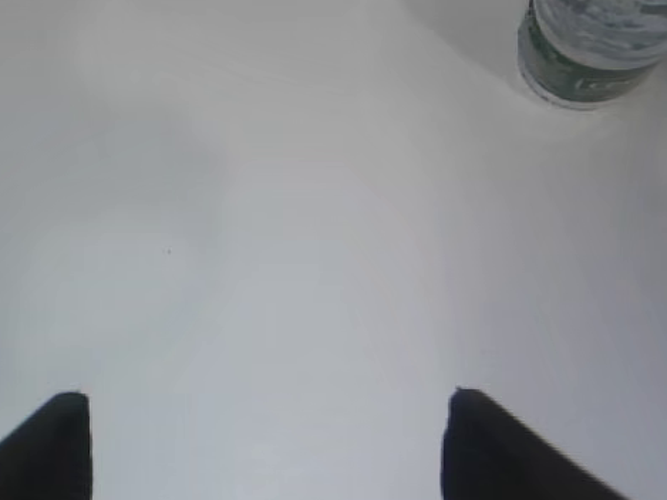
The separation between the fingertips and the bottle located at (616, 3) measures nineteen centimetres.
